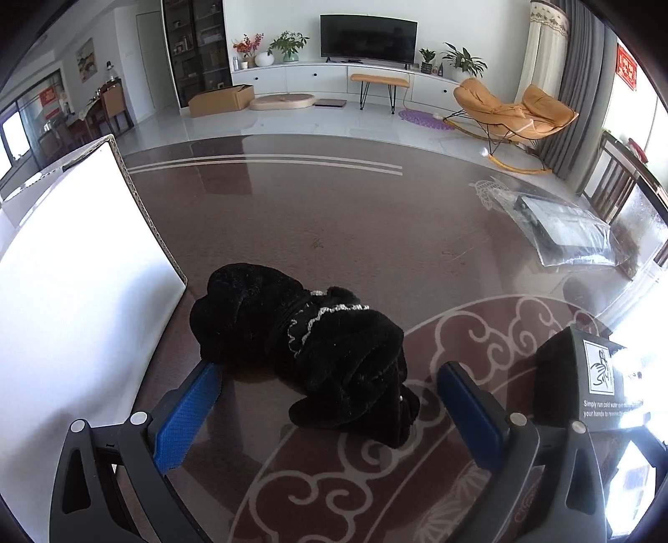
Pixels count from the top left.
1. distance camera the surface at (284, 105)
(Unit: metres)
Close to 1.797 metres.
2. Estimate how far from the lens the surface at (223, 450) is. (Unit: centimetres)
9.2 centimetres.
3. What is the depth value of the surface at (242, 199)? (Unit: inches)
Around 7.5 inches.
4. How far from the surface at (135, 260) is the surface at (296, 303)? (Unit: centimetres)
Looks like 8.0 centimetres.
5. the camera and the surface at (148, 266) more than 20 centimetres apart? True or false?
False
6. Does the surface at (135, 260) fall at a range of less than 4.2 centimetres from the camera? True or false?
False
